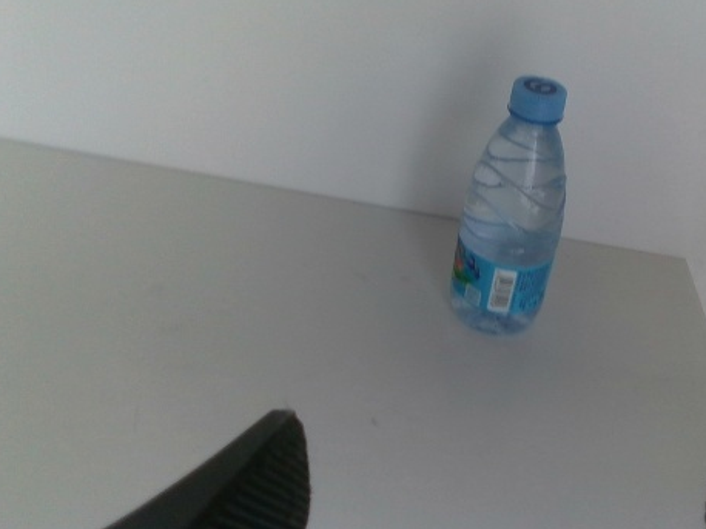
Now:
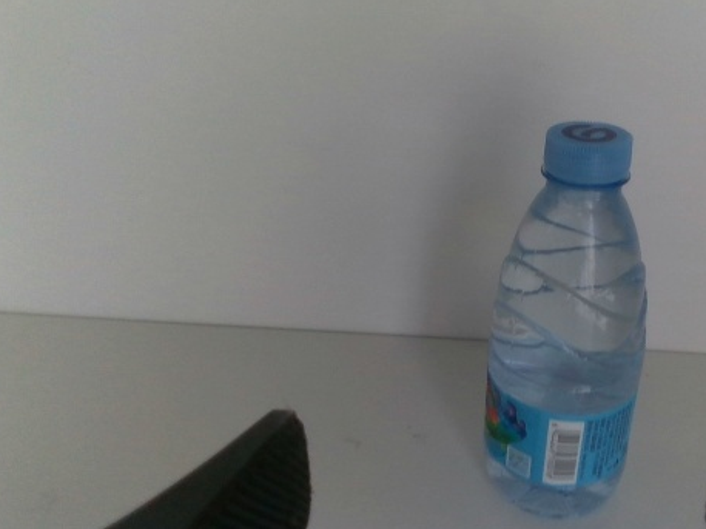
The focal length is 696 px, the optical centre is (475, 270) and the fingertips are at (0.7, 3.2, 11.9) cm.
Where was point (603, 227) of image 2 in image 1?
[542, 148]
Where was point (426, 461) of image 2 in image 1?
[409, 293]
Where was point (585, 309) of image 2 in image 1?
[526, 200]
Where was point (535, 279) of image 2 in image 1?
[496, 177]
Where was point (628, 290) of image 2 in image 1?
[553, 191]
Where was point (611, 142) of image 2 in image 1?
[553, 95]
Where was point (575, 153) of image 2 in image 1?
[530, 99]
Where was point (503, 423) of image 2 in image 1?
[465, 269]
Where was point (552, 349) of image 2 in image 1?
[502, 224]
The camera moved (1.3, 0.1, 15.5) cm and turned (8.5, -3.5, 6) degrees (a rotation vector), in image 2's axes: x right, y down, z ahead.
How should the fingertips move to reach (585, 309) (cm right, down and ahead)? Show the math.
In image 1: (526, 200)
Lens distortion: small
With the camera's turn undone = (526, 200) rotated by (-8.5, 3.5, -6) degrees = (566, 296)
Disparity in x = 566 − 585 = -19 px
Pixels from centre = 566 − 475 = 91 px
Depth = (focal length × move right − pixels from centre × move ahead) ÷ disparity = (696 × 1.3 − 91 × 15.5) ÷ (-19) = (904.8 − 1410.5) ÷ (-19) = -505.7 ÷ (-19) = 26.6 cm
Right of the camera = (x − centre x) × depth ÷ focal length = (585 − 475) × 26.6 ÷ 696 = 4.2 cm
Down from the camera = (y − centre y) × depth ÷ focal length = (309 − 270) × 26.6 ÷ 696 = 1.5 cm
From the fingertips = (right, down, depth) − fingertips = (4.2, 1.5, 26.6) − (0.7, 3.2, 11.9) = (3.5, -1.7, 14.7) cm
Between the fingers? no
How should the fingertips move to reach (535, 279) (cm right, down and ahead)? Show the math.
In image 1: (496, 177)
Lens distortion: small
With the camera's turn undone = (496, 177) rotated by (-8.5, 3.5, -6) degrees = (534, 277)
Disparity in y = 277 − 279 = -2 px, too small to triangulate
Depth by eye ≈ 27.5 cm
Right of the camera = (x − centre x) × depth ÷ focal length = (535 − 475) × 27.5 ÷ 696 = 2.4 cm
Down from the camera = (y − centre y) × depth ÷ focal length = (279 − 270) × 27.5 ÷ 696 = 0.4 cm
From the fingertips = (right, down, depth) − fingertips = (2.4, 0.4, 27.5) − (0.7, 3.2, 11.9) = (1.7, -2.8, 15.6) cm
Between the fingers? no
